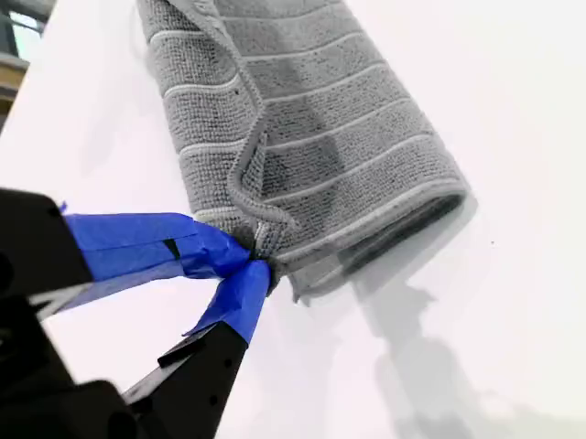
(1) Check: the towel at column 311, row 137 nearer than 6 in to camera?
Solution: no
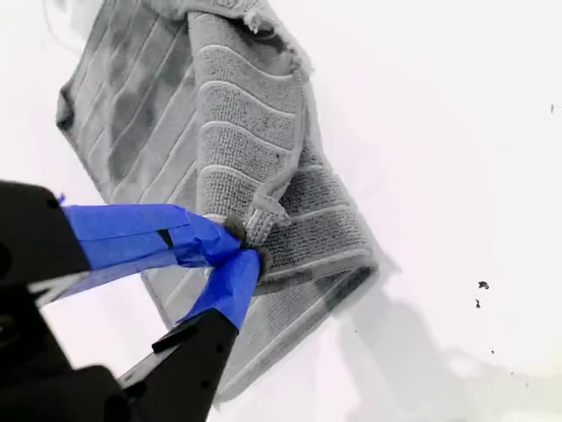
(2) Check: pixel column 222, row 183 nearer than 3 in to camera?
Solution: no
